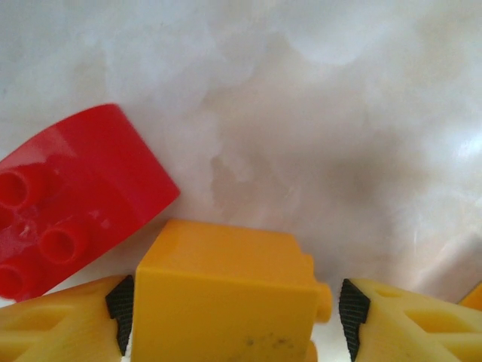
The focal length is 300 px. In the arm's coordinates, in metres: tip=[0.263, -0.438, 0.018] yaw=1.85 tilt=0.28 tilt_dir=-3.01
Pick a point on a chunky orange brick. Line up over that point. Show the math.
Chunky orange brick: pixel (226, 298)
Where the gripper would land: (238, 291)
Error right in the picture ≈ -0.005 m
Error up in the picture ≈ 0.017 m, after correcting for the viewing angle (in raw pixels, the point is below the landing spot)
Picture right, in the arm's axes = (cos(yaw), sin(yaw)) = (cos(1.85), sin(1.85)) = (-0.276, 0.961)
Picture up, in the arm's axes = (-sin(yaw), cos(yaw)) = (-0.961, -0.276)
Move = error right · picture right + error up · picture up = -0.005 · (-0.276, 0.961) + 0.017 · (-0.961, -0.276) = (-0.015, -0.009) m
Goal = tip + move = (0.263, -0.438) + (-0.015, -0.009) = (0.248, -0.447) m
Length of the move = √((-0.015)² + (-0.009)²) = 0.017 m
Lined up before moving (within 0.02 m)? 0.017 < 0.02, so yes
